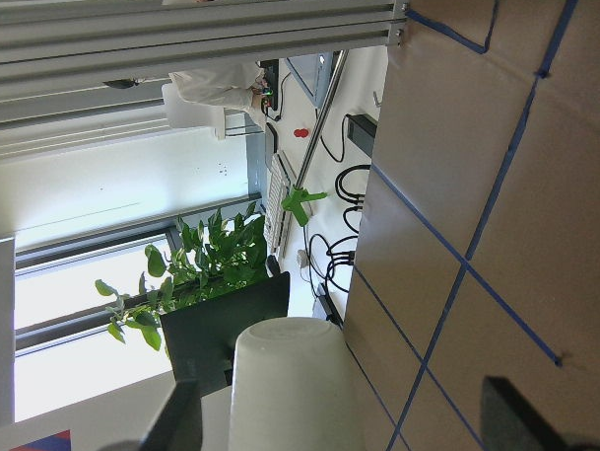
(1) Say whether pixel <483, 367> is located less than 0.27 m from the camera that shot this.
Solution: no
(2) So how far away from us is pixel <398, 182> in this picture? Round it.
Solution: Estimated at 0.68 m.
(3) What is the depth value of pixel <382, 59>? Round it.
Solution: Maybe 0.77 m.
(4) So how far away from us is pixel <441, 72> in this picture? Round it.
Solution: Approximately 0.54 m.
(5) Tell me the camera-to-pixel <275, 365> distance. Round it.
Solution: I'd say 0.26 m.
